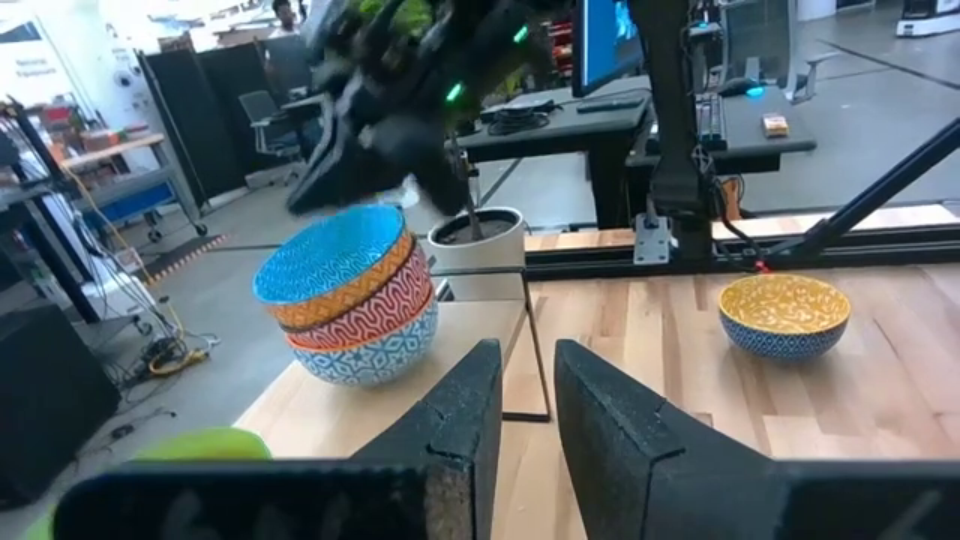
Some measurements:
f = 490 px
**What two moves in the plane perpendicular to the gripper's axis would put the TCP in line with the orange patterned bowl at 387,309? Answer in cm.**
The in-plane displacement from the gripper axis to the orange patterned bowl at 387,309 amounts to 7.7 centimeters left and 8.0 centimeters down.

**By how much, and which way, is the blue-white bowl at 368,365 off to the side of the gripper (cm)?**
For the blue-white bowl at 368,365: 9.2 centimeters left.

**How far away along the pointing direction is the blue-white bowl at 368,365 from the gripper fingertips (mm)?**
The blue-white bowl at 368,365 is 201 millimeters ahead.

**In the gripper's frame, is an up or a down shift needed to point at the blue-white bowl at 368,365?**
For pointing at the blue-white bowl at 368,365, the required vertical shift in the gripper's own frame is down.

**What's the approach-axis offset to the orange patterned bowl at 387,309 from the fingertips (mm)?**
About 207 millimeters, forward only.

